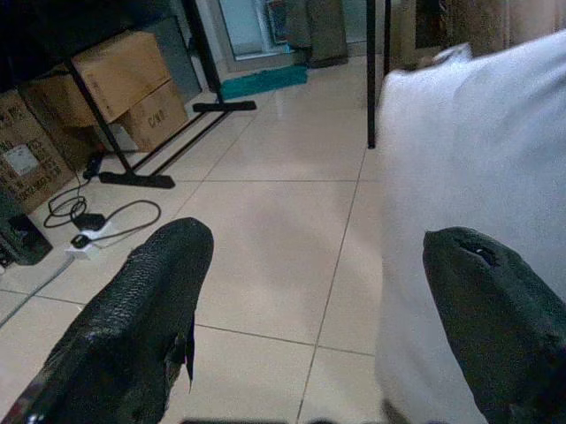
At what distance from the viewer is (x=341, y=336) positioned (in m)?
0.71

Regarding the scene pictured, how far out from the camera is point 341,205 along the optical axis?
3.265 ft

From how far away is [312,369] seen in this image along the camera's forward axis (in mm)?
667

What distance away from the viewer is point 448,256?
0.290 feet

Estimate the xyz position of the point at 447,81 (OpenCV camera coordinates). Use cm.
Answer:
(12.3, -10.0, 27.8)

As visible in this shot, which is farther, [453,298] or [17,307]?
[17,307]

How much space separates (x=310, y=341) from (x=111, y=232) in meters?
0.71

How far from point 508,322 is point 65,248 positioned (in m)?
1.25

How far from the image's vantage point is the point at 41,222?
1.23m

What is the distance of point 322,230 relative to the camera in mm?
933

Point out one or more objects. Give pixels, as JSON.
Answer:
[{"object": "pillow", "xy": [469, 150]}]

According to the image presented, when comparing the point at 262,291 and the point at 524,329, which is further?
the point at 262,291

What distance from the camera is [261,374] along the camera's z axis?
0.68m

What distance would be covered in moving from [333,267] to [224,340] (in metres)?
0.29

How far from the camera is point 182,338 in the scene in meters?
0.08

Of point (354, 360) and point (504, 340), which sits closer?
point (504, 340)

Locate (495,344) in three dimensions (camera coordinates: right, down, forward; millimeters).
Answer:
(41, 26, 71)

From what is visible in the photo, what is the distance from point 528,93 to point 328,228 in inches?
28.41
